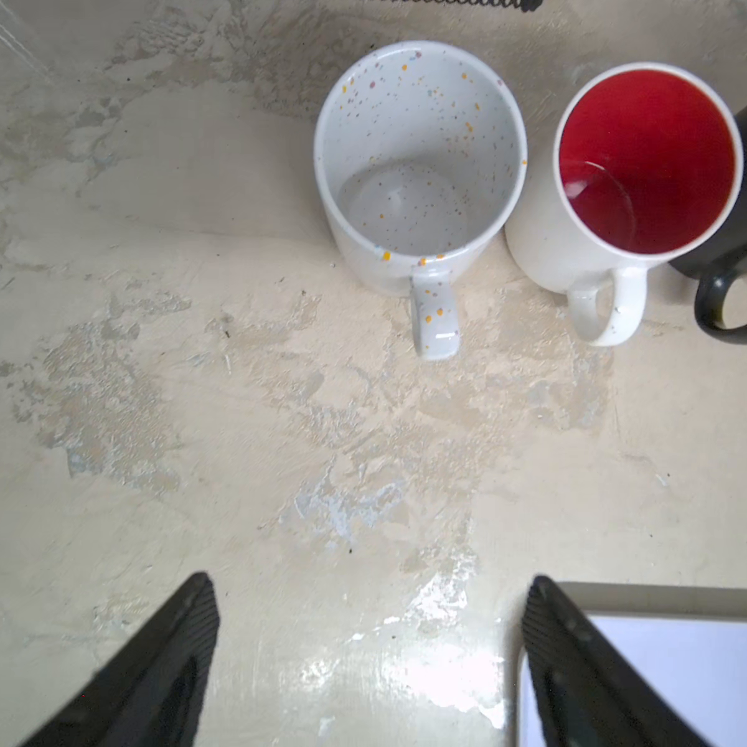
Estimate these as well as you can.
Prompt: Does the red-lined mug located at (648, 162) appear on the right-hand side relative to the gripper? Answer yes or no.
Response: yes

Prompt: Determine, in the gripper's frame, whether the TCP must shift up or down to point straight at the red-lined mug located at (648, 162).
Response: up

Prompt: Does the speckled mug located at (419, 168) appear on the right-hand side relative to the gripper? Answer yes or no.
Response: yes

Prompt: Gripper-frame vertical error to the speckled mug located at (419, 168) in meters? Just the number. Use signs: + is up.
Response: 0.07

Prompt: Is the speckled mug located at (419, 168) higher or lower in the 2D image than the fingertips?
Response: higher

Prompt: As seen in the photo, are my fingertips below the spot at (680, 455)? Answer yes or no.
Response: yes

